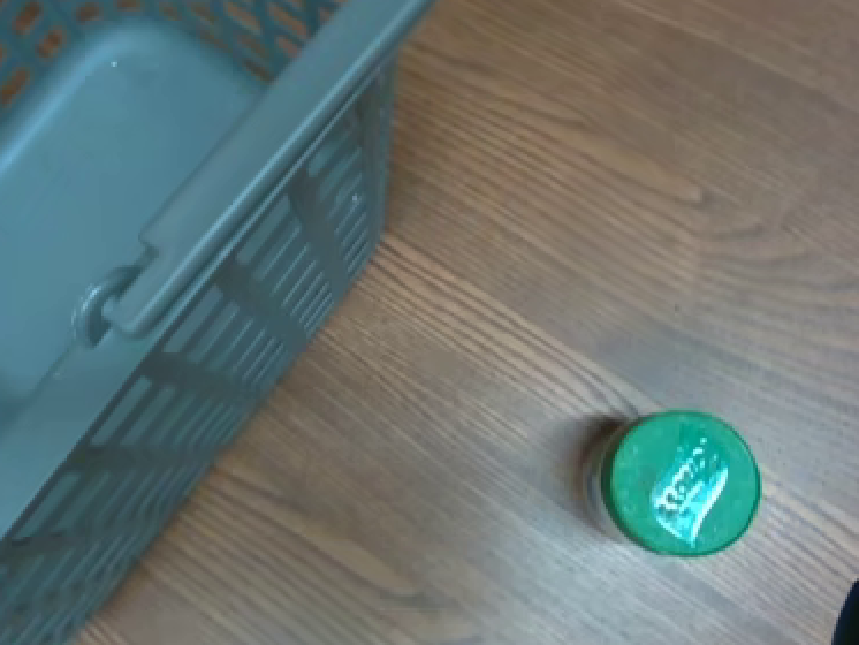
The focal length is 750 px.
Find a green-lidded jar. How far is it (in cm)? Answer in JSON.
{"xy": [673, 487], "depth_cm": 33.6}
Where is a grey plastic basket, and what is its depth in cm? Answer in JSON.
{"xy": [14, 167], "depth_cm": 44.4}
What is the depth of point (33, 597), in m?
0.287
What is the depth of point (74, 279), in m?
0.431
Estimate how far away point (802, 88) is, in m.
0.444
